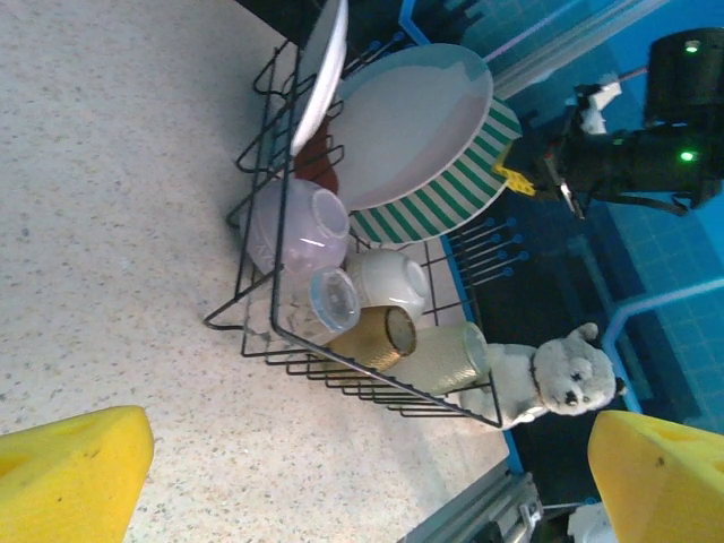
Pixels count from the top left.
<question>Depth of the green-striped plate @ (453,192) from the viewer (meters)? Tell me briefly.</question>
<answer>Seen from the camera, the green-striped plate @ (453,192) lies at a depth of 0.511 m.</answer>
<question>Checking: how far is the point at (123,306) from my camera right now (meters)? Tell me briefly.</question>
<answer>From the viewpoint of this photo, the point at (123,306) is 0.317 m away.</answer>
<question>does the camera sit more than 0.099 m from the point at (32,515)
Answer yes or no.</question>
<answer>no</answer>
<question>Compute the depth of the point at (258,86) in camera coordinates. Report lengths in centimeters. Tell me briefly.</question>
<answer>The estimated depth of the point at (258,86) from the camera is 56.7 cm.</answer>
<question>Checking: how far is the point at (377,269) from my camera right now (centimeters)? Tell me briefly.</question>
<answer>The z-distance from the camera to the point at (377,269) is 50.0 cm.</answer>
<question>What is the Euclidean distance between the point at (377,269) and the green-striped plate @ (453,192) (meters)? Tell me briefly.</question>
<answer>The distance of the point at (377,269) from the green-striped plate @ (453,192) is about 0.126 m.</answer>
